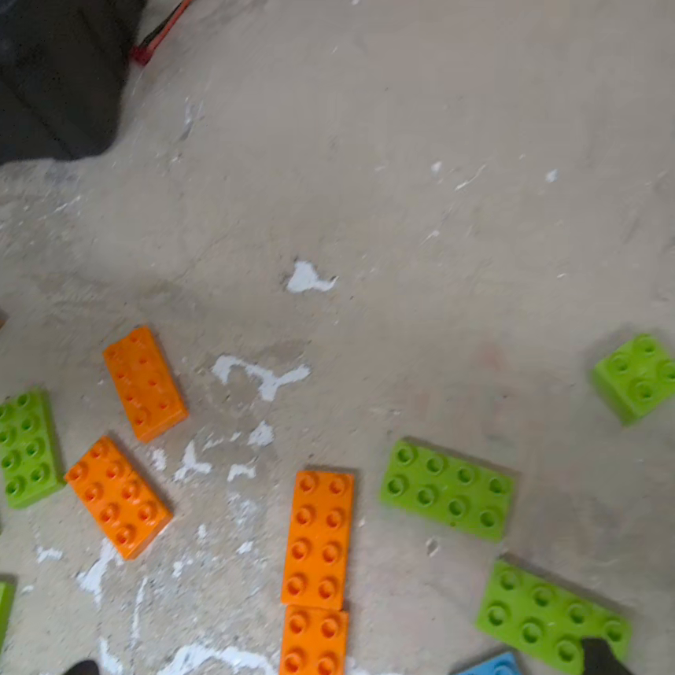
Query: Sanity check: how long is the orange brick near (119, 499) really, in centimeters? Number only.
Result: 6.5
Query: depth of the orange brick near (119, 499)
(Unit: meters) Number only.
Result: 0.300
